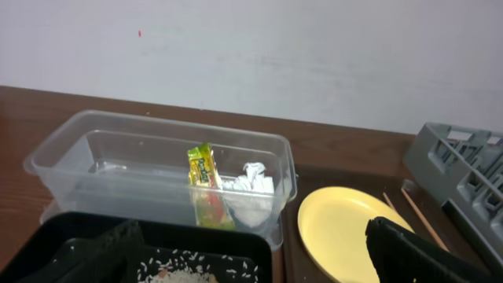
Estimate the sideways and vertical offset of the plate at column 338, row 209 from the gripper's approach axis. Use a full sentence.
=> The gripper should go 0.143 m to the right and 0.218 m down.
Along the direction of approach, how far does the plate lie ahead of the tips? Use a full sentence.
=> Along the tool axis, the plate sits beyond the tool tip by 0.264 m.
